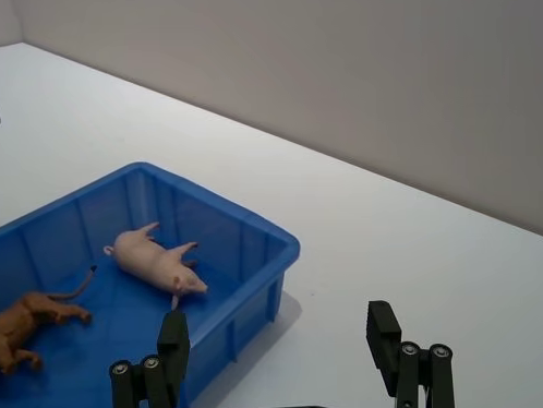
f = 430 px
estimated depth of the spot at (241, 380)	30 cm
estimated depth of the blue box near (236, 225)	34 cm
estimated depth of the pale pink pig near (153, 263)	34 cm
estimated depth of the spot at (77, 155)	52 cm
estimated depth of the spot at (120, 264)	36 cm
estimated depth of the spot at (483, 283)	39 cm
